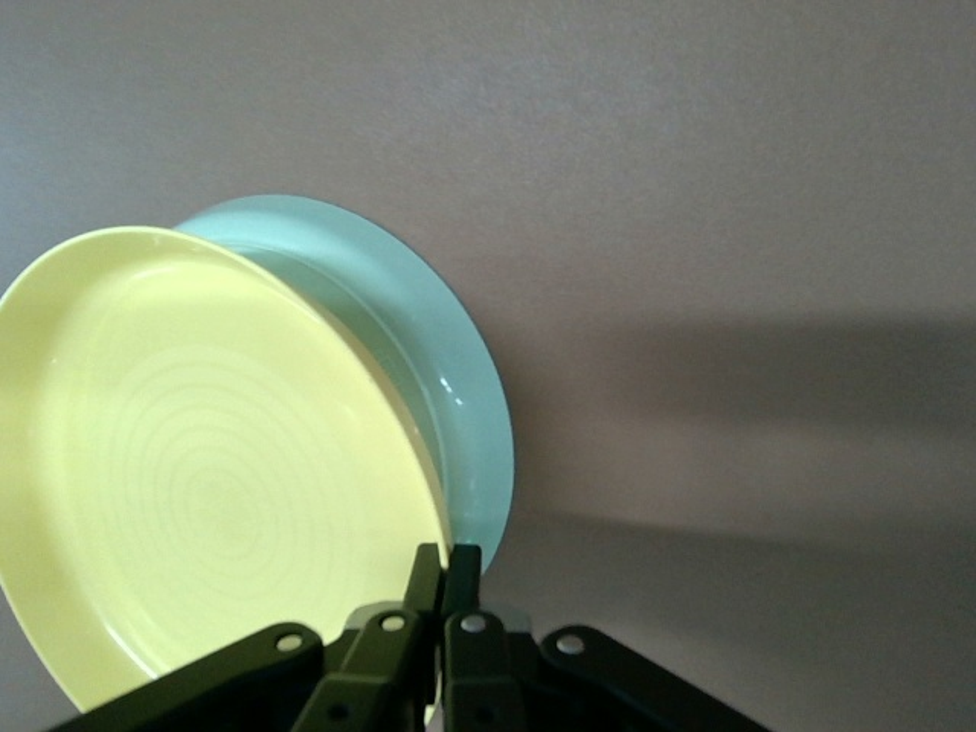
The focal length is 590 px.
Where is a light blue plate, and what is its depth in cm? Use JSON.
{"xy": [337, 258], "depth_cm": 20.7}
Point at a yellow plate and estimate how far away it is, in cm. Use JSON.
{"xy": [218, 476], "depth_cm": 20.2}
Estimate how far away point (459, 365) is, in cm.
20.0
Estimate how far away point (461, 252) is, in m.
0.195
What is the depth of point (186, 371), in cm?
19.5
